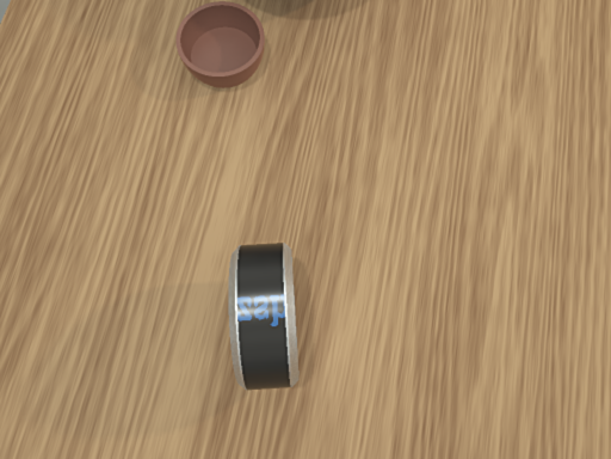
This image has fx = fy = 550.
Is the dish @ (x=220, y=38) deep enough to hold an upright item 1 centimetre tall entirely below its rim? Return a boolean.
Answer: True
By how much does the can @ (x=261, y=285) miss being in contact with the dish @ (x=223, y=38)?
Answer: 14 centimetres.
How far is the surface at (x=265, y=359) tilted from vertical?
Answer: 48 deg.
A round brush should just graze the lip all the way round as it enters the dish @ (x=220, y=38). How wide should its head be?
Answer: 6 centimetres.
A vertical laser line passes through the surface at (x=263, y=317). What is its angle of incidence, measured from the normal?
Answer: 10 deg.
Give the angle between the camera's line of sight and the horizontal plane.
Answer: 72 deg.
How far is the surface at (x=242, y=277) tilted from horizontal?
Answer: 20 deg.
